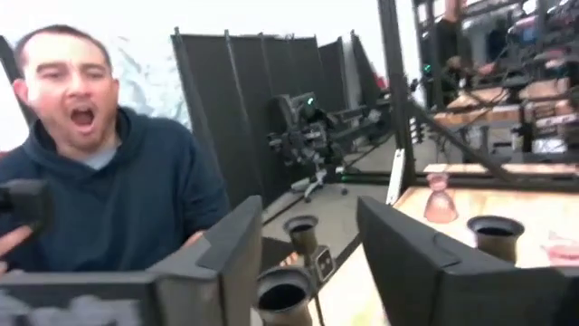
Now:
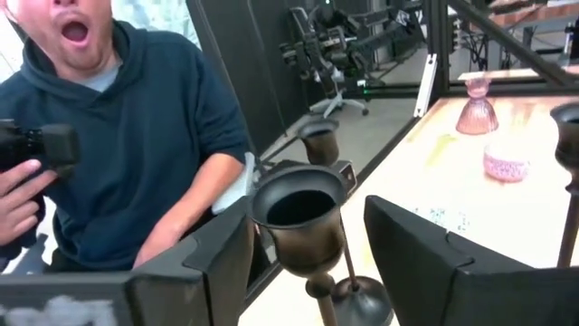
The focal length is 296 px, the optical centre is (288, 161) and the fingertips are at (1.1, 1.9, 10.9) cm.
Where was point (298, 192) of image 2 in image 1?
[280, 285]
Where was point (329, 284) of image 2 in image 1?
out of view
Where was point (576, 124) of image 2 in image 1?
[491, 235]
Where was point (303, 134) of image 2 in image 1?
[289, 228]
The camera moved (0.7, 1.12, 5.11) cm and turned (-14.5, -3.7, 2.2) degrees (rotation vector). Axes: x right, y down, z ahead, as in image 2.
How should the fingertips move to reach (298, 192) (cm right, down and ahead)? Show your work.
In image 1: (280, 285)
Lens distortion: small, but there's too little parallax to triangulate reliably
Depth: about 10.2 cm
Right of the camera = (x - centre x) * depth / focal length = (298 - 288) * 10.2 / 296 = 0.3 cm
Down from the camera = (y - centre y) * depth / focal length = (192 - 161) * 10.2 / 296 = 1.1 cm
From the fingertips = (right, down, depth) - fingertips = (0.3, 1.1, 10.2) - (1.1, 1.9, 10.9) = (-0.8, -0.8, -0.7) cm
Is that point where the fingertips would close? yes
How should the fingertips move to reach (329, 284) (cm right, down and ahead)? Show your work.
In image 1: out of view, so can't triangulate
Depth: about 12.3 cm
Right of the camera = (x - centre x) * depth / focal length = (329 - 288) * 12.3 / 296 = 1.7 cm
Down from the camera = (y - centre y) * depth / focal length = (284 - 161) * 12.3 / 296 = 5.1 cm
From the fingertips = (right, down, depth) - fingertips = (1.7, 5.1, 12.3) - (1.1, 1.9, 10.9) = (0.6, 3.2, 1.4) cm
Is that point where the fingertips would close? no
